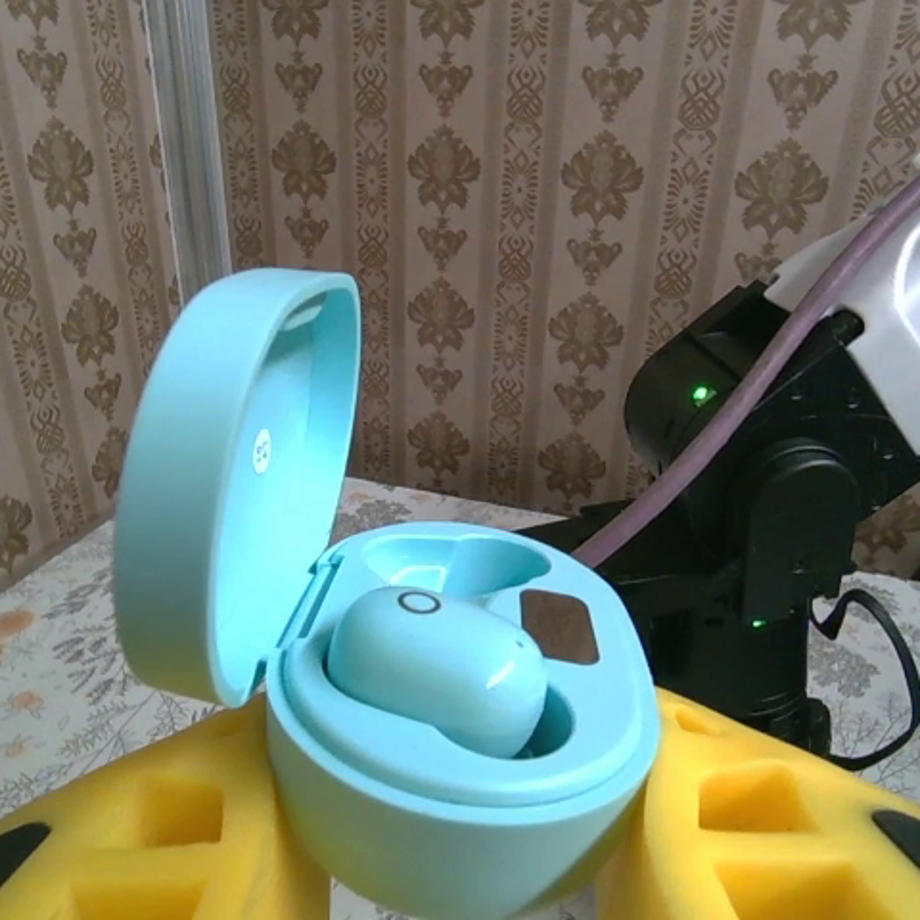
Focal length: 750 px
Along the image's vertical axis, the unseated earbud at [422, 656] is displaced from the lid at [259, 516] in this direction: down.
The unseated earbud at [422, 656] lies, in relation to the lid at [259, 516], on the right side of it in the image.
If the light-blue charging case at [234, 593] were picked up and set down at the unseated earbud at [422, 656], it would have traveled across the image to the right.
